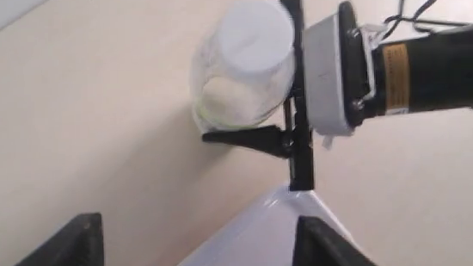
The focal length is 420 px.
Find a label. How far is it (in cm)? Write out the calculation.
Location: (395, 53)
Edge pixels: (395, 45), (399, 113)
Apparent span = √((399 - 395)² + (113 - 45)²) = 68 px
True span ≈ 4.9 cm
Depth = focal length × true span / apparent span = 420 × 4.9 / 68 = 30.3 cm
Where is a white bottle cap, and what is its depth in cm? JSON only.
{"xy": [254, 58], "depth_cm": 19.8}
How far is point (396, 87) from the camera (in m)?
0.30
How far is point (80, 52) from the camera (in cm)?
44.3
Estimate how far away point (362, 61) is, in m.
0.26
